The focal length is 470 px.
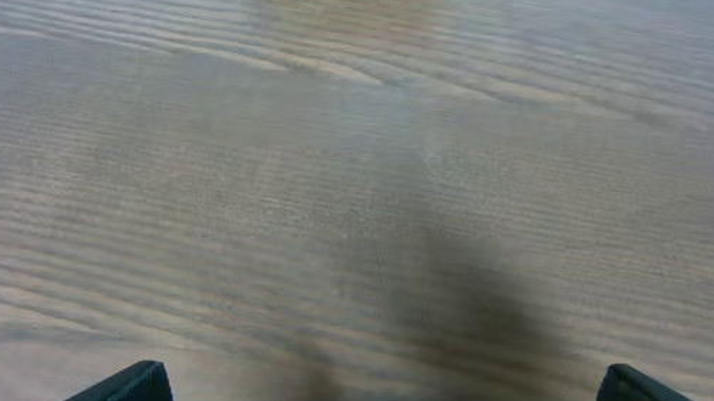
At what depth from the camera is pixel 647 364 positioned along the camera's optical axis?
0.638 feet

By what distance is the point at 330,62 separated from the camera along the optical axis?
310 mm

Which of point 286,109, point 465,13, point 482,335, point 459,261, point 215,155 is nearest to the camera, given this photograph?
point 482,335

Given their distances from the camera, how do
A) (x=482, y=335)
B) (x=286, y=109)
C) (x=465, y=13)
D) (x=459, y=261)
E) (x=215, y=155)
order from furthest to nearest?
(x=465, y=13) > (x=286, y=109) > (x=215, y=155) > (x=459, y=261) > (x=482, y=335)

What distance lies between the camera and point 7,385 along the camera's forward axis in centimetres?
18.8

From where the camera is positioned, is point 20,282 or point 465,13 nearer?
point 20,282

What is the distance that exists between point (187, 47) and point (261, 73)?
0.06 meters

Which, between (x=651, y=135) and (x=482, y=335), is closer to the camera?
(x=482, y=335)

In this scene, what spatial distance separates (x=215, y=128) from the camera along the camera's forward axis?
27.3 centimetres

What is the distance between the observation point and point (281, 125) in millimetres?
275

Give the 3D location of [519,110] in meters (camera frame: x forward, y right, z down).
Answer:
(0.287, 0.101, -0.056)

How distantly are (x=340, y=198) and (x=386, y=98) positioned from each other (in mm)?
82

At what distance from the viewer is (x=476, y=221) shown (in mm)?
238

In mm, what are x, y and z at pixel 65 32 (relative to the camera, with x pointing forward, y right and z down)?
(322, -194, -112)

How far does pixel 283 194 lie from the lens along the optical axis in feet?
0.81

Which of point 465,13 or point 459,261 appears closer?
point 459,261

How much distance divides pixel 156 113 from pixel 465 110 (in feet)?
0.60

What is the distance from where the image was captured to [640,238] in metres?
0.23

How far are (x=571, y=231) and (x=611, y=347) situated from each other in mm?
62

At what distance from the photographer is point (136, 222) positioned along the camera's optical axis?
234mm

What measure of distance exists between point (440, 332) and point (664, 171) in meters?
0.17

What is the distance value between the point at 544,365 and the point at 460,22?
24.8 cm

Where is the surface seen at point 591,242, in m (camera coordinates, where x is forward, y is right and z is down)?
(0.231, 0.120, 0.022)
